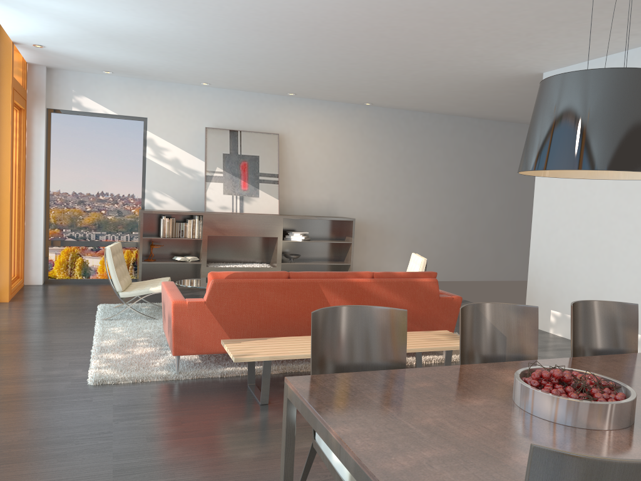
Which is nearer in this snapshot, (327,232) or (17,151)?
(17,151)

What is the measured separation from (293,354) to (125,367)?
150 cm

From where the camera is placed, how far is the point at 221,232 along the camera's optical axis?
8428mm

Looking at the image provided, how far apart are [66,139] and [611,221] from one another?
739 centimetres

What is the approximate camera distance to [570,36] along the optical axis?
535cm

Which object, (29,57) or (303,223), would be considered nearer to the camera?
(29,57)

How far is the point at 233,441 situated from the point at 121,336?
2557mm

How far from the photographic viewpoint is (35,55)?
7287 mm

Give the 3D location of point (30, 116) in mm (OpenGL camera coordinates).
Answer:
(-4124, 1692, -7908)

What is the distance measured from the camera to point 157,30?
586 centimetres

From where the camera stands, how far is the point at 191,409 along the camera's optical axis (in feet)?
12.3

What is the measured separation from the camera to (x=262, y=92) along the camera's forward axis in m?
9.08

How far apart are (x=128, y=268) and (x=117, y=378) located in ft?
15.8

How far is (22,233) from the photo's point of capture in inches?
309

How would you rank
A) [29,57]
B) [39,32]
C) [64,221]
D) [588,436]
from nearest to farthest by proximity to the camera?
1. [588,436]
2. [39,32]
3. [29,57]
4. [64,221]

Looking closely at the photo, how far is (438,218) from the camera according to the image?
1053cm

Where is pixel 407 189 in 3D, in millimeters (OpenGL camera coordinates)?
(1600, 852, -10247)

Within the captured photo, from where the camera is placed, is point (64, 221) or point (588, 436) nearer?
point (588, 436)

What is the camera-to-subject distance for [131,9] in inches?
206

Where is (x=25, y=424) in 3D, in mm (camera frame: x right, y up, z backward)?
(-1800, -1150, -3386)

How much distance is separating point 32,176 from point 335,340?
6.98m

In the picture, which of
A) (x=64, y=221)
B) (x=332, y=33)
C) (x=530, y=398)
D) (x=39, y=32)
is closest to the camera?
(x=530, y=398)

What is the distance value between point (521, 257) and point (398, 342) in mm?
9449
